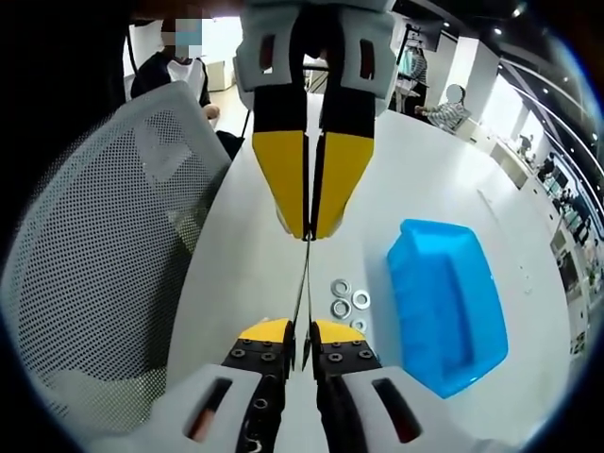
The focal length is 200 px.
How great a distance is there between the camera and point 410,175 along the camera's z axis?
0.331m

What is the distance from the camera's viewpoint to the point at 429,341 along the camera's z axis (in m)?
0.115

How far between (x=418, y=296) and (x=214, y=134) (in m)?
0.326

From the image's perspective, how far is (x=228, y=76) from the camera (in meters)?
2.949

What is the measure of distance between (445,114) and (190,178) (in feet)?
7.595

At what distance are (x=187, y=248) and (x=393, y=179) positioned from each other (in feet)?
1.079

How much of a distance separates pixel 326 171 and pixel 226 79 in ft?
14.384

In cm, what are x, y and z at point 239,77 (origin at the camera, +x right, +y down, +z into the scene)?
(-2.8, -6.8, 6.6)

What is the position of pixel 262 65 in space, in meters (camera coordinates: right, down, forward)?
(-0.018, -0.073, 0.065)

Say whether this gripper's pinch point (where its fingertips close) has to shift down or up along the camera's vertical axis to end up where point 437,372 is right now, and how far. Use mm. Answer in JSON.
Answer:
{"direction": "down", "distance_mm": 43}

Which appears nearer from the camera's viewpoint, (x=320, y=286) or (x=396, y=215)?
(x=320, y=286)

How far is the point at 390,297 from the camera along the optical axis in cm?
18.2

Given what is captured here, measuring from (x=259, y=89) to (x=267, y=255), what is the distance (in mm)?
157

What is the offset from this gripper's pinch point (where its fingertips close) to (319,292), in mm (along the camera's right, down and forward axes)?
(11, -4, 54)

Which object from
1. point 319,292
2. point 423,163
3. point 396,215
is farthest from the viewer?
point 423,163

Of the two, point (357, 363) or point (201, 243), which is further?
point (201, 243)

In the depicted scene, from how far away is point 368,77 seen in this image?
0.066 meters

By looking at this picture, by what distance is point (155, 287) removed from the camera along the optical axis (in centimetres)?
16.0

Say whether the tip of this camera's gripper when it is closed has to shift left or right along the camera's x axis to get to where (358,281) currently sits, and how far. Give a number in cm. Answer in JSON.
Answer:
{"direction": "right", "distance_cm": 5.0}

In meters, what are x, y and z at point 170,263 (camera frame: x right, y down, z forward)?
(-0.150, 0.037, 0.187)

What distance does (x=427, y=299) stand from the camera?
0.431 ft

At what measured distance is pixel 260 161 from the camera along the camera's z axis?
0.075 m

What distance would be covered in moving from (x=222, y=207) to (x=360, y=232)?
6.72 inches

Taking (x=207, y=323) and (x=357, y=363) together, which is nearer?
(x=357, y=363)

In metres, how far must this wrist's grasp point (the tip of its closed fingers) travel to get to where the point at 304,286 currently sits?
0.056

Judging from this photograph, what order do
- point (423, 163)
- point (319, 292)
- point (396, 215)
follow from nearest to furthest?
1. point (319, 292)
2. point (396, 215)
3. point (423, 163)

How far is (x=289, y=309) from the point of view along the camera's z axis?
6.56 inches
